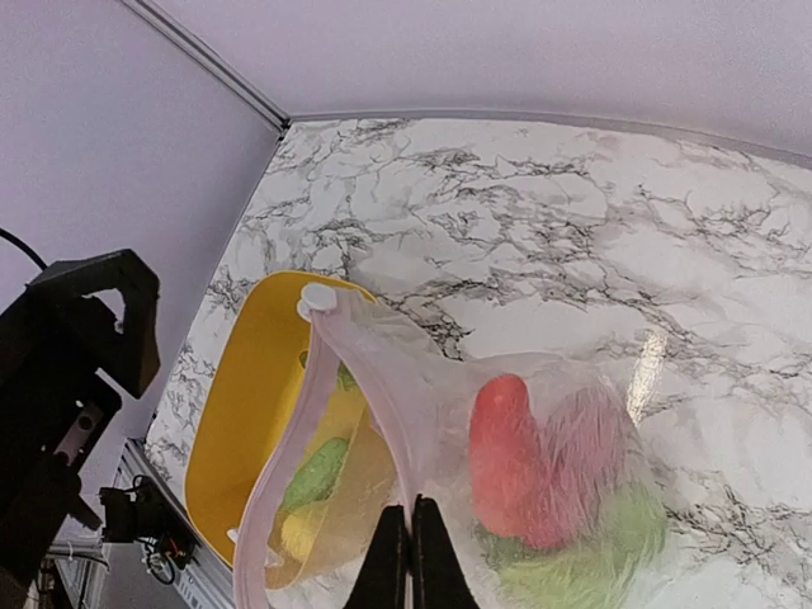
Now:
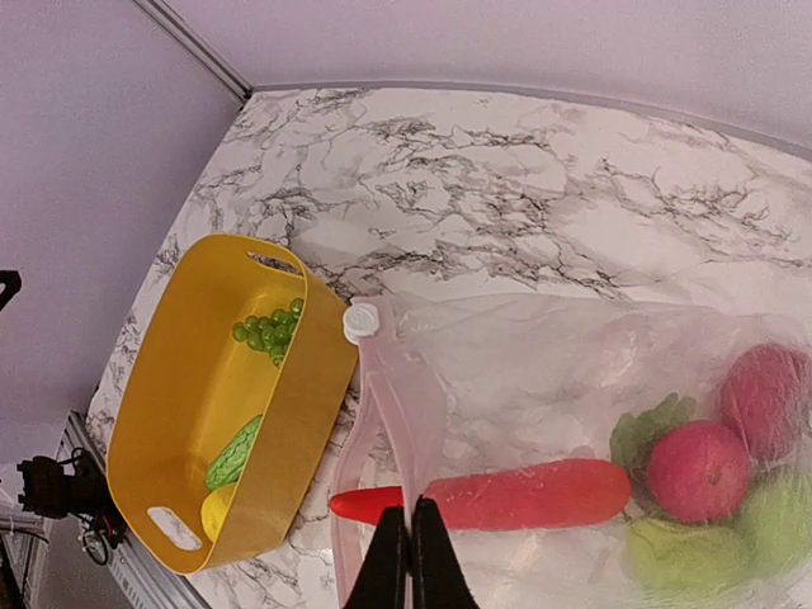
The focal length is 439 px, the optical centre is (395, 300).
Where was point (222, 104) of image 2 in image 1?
[261, 135]
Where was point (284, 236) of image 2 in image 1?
[341, 266]
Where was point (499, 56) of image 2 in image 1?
[535, 87]
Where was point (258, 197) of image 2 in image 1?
[309, 228]
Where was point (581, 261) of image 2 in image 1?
[625, 283]
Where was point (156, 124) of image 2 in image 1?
[199, 158]
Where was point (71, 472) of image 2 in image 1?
[134, 498]
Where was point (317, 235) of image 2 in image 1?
[374, 265]
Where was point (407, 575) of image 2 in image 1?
on the gripper
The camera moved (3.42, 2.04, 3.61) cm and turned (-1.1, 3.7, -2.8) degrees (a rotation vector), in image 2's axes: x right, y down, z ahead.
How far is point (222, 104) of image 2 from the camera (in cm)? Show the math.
Same point in image 1: (261, 135)
Lens distortion: too large to triangulate
Depth by eye ≈ 77.2 cm
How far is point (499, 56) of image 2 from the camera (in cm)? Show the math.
Same point in image 1: (535, 87)
Lens distortion: too large to triangulate
Depth by eye ≈ 44.6 cm
